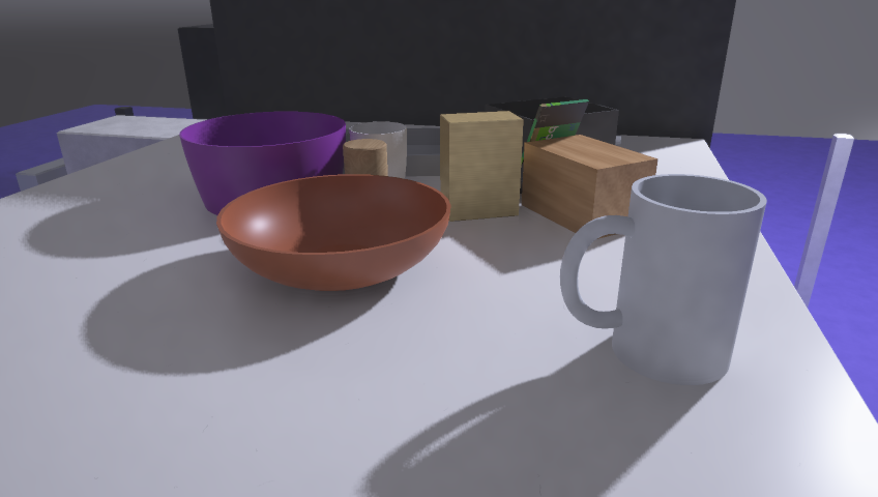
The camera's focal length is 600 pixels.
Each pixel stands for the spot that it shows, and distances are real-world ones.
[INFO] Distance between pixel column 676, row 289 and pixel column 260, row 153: 37 cm
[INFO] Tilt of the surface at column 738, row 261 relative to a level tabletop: 90°
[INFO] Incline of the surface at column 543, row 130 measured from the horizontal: 66°
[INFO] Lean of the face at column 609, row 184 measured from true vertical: 0°
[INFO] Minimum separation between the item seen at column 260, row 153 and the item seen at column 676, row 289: 30 cm
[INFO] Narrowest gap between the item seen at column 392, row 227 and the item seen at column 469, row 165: 4 cm
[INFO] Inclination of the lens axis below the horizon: 24°
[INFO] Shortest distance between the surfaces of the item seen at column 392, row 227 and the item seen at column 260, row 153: 3 cm
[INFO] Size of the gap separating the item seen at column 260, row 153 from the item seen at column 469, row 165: 10 cm
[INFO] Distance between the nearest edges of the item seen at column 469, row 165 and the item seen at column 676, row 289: 20 cm
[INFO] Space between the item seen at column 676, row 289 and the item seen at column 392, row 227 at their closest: 10 cm
